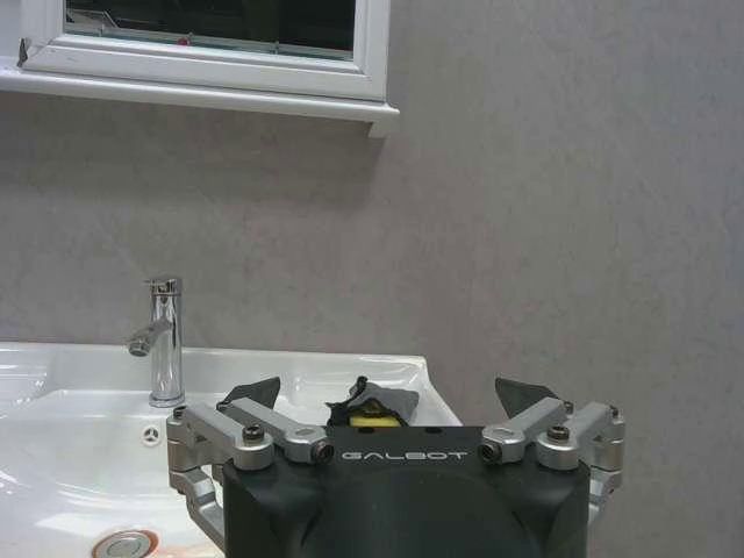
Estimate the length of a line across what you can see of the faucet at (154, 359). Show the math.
True span ≈ 18.9 cm
Opposite edges: (153, 278), (156, 406)
Span in the image = √((156 − 153)² + (406 − 278)²) = 128 px
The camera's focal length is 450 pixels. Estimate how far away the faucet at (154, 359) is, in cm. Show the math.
Distance from the camera = focal length × true span / span in the image = 450 × 18.9 / 128 = 66.4 cm
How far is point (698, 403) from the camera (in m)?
0.825
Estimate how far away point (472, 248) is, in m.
0.771
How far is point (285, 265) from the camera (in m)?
0.739
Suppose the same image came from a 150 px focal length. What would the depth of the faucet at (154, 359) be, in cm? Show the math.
Distance from the camera = focal length × true span / span in the image = 150 × 18.9 / 128 = 22.1 cm
